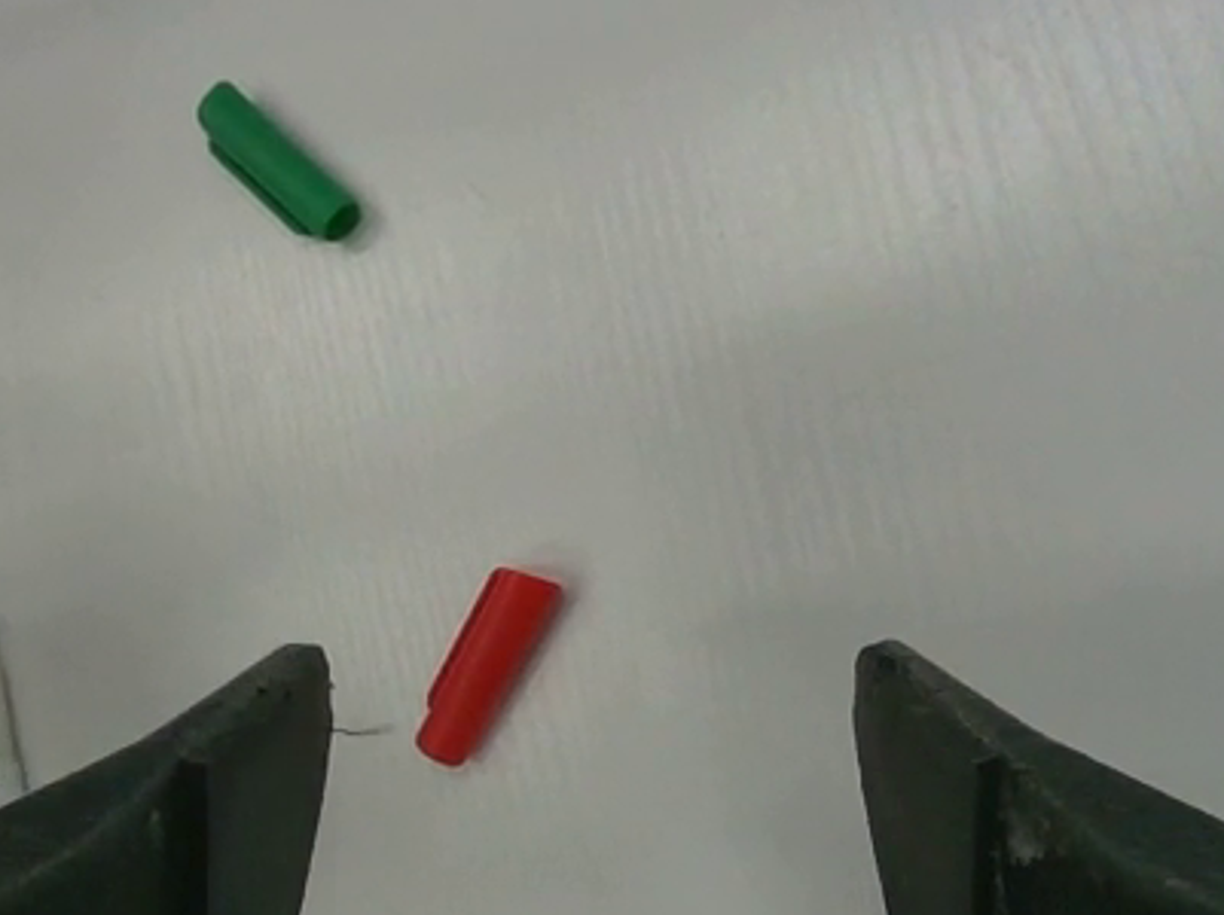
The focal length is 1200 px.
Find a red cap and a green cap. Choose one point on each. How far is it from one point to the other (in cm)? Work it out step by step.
Red cap: pixel (514, 605), depth ≈ 22.7 cm
Green cap: pixel (245, 132), depth ≈ 24.8 cm
Gap in the image plane ≈ 11.3 cm
Depth gap = 24.8 - 22.7 = 2.1 cm
Total distance = sqrt(gap in the image plane^2 + depth gap^2) = sqrt(11.3^2 + 2.1^2) = 11.5 cm
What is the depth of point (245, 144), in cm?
24.8
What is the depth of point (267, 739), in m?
0.120
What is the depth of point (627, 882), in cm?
22.8
